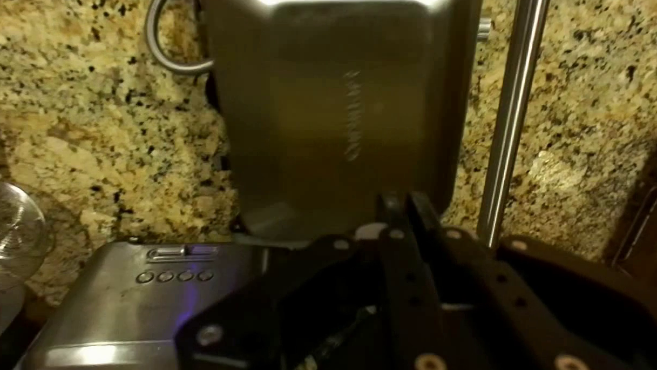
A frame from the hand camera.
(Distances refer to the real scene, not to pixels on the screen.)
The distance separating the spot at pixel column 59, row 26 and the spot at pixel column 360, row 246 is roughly 46 cm.
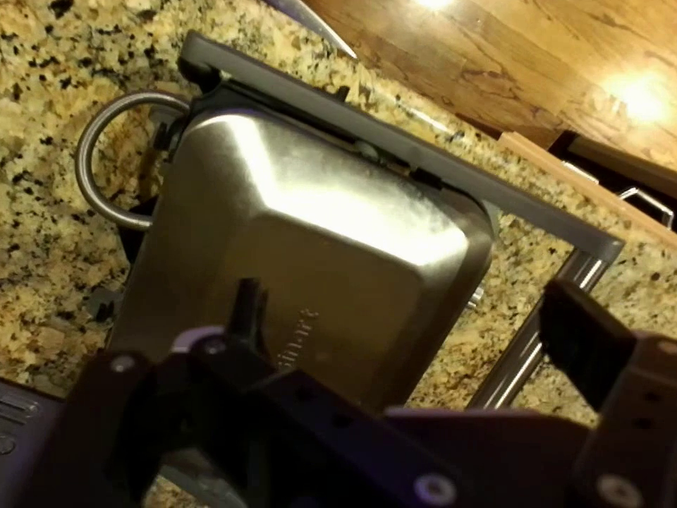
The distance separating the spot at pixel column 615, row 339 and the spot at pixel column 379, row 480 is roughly 9 cm.
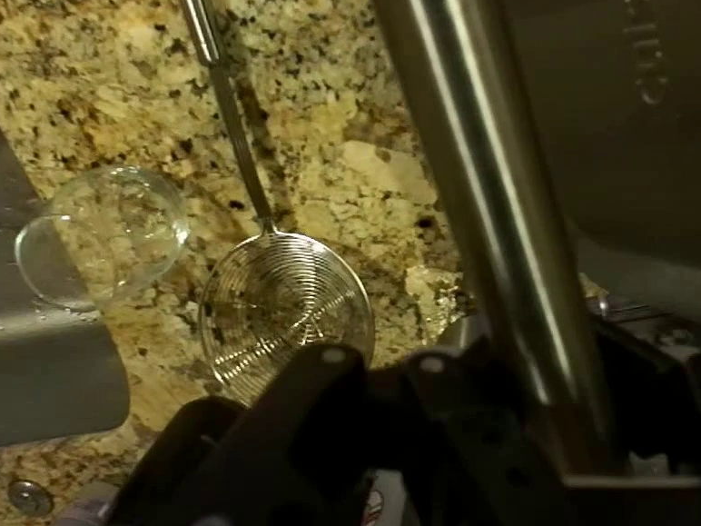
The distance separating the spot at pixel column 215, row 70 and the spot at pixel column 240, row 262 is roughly 15 cm.
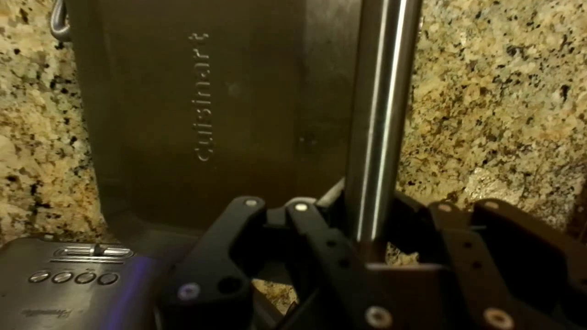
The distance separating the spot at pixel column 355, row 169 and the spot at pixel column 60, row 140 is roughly 41 cm.
